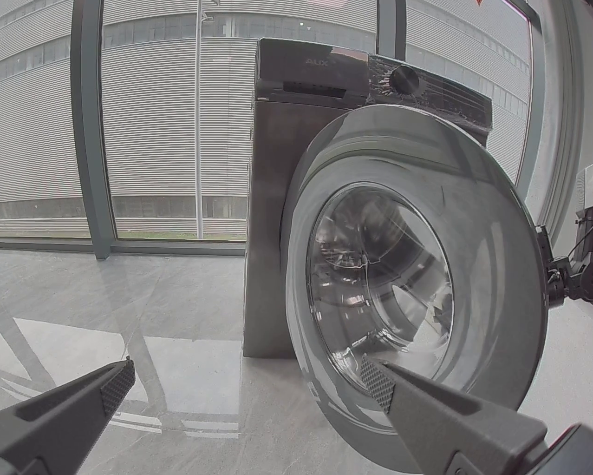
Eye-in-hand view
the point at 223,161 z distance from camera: 44.8 inches
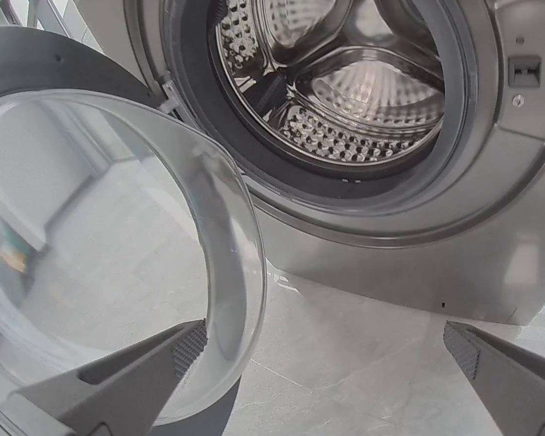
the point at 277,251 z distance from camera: 22.7 inches
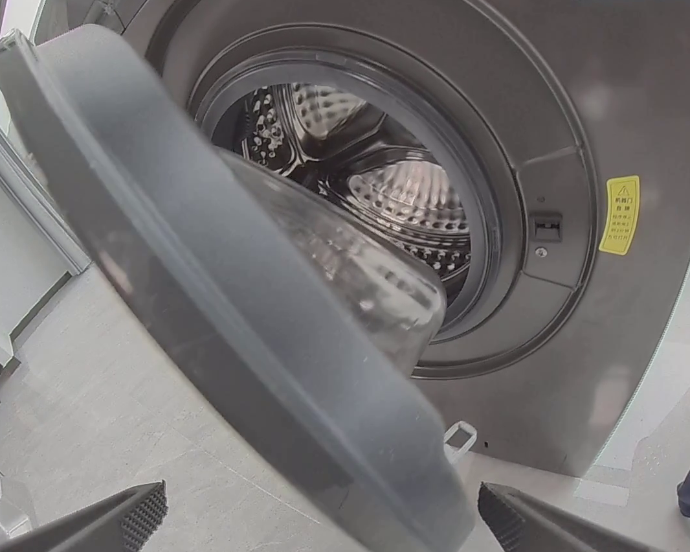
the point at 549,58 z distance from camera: 5.5 inches
